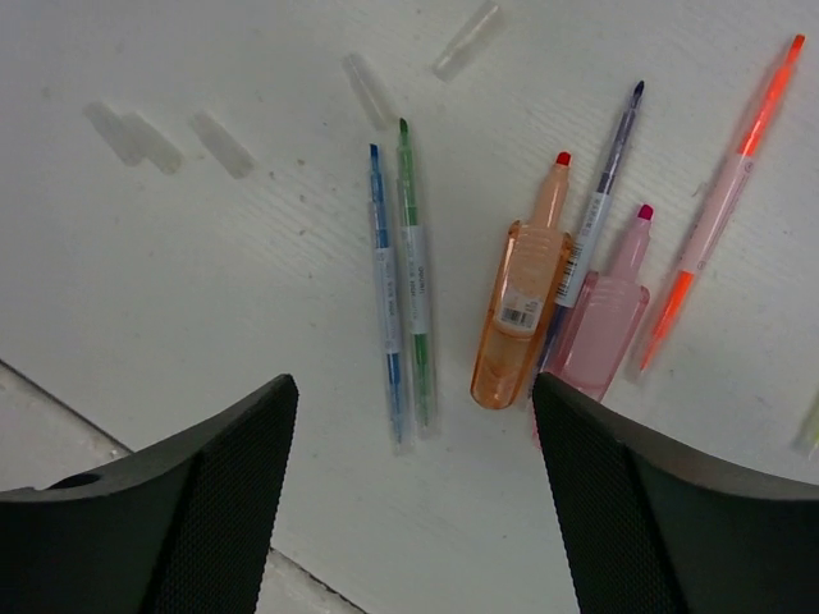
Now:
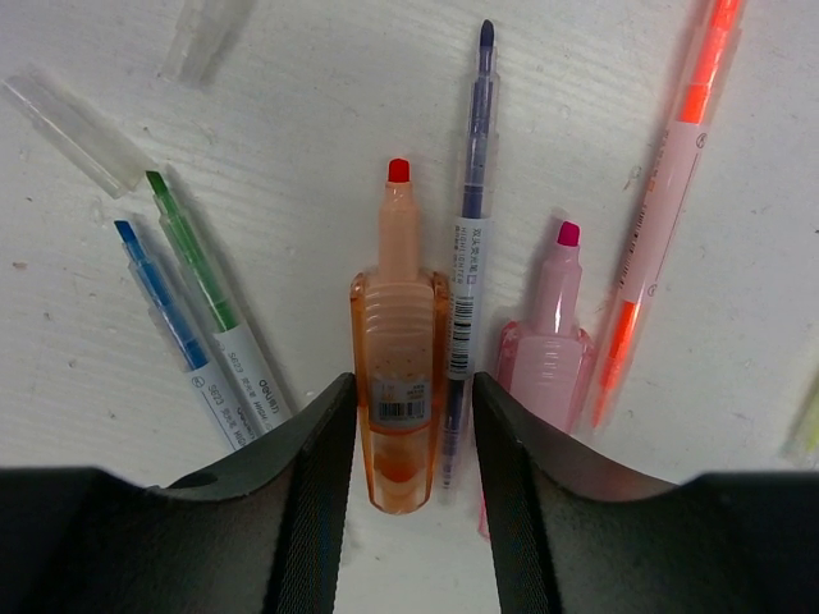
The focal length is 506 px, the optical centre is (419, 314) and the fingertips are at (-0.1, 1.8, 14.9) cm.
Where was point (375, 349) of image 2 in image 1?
[514, 267]
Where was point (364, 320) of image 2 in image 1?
[512, 245]
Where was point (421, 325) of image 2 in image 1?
[548, 260]
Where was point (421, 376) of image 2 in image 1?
[538, 296]
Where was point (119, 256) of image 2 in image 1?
[362, 167]
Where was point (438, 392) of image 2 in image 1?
[545, 312]
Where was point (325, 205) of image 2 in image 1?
[502, 168]
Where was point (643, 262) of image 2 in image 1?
[697, 244]
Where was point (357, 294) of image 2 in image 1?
[514, 229]
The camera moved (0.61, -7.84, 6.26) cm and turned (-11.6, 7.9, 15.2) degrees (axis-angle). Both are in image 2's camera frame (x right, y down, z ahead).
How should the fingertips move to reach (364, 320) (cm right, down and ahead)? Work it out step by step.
Same point in image 1: (512, 245)
Lens distortion: small
Corrected for the turn = (512, 245) rotated by (11.6, -7.9, -15.2) degrees = (409, 125)
Disparity in y = 125 - 320 = -195 px
Pixels from centre = 125 - 314 = -189 px
Depth = (focal length * move down - pixels from centre * move ahead) / disparity = (506 * (-7.84) - (-189) * 6.26) / (-195) = (-3967.04 - (-1183.14)) / (-195) = -2783.9 / (-195) = 14.3 cm
Right of the camera = (x - centre x) * depth / focal length = (364 - 419) * 14.3 / 506 = -1.6 cm
Down from the camera = (y - centre y) * depth / focal length = (320 - 314) * 14.3 / 506 = 0.2 cm
Offset = (right, down, depth) - fingertips = (-1.6, 0.2, 14.3) - (-0.1, 1.8, 14.9) = (-1.5, -1.6, -0.6) cm
Would closing now pinch that exact spot? maybe
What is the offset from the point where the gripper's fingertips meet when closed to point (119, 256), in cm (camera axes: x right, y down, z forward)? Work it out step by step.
Same point in image 1: (362, 167)
Lens distortion: small
Corrected for the turn = (362, 167) rotated by (11.6, -7.9, -15.2) degrees = (227, 75)
Disparity in y = 75 - 256 = -181 px
Pixels from centre = 75 - 314 = -239 px
Depth = (focal length * move down - pixels from centre * move ahead) / disparity = (506 * (-7.84) - (-239) * 6.26) / (-181) = (-3967.04 - (-1496.14)) / (-181) = -2470.9 / (-181) = 13.7 cm
Right of the camera = (x - centre x) * depth / focal length = (119 - 419) * 13.7 / 506 = -8.1 cm
Down from the camera = (y - centre y) * depth / focal length = (256 - 314) * 13.7 / 506 = -1.6 cm
Offset = (right, down, depth) - fingertips = (-8.1, -1.6, 13.7) - (-0.1, 1.8, 14.9) = (-8.0, -3.4, -1.2) cm
Would closing now pinch that exact spot? no
